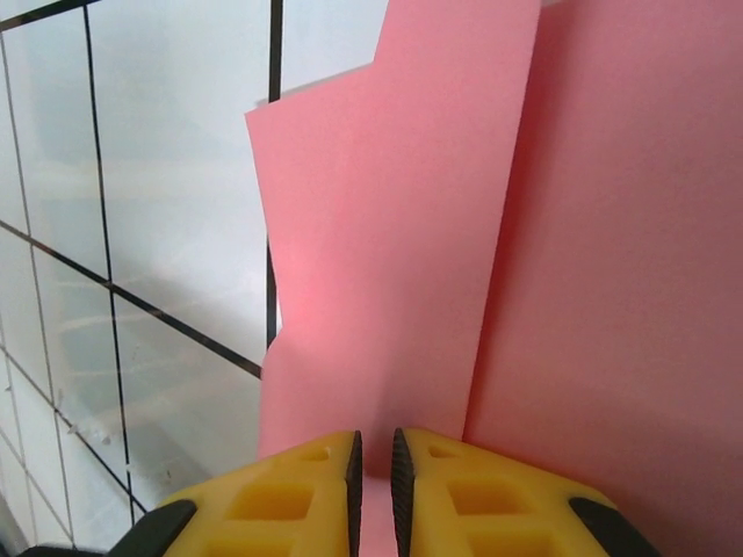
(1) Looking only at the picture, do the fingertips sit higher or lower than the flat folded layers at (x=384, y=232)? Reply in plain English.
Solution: In the picture, the fingertips appear lower than the flat folded layers at (x=384, y=232).
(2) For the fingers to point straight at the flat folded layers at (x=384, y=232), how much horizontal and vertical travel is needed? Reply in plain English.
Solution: Getting the TCP in line with the flat folded layers takes 0 mm to the right and 43 mm up.
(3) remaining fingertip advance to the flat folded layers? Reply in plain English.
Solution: The remaining forward travel before the fingers are even with the flat folded layers is 10 mm.
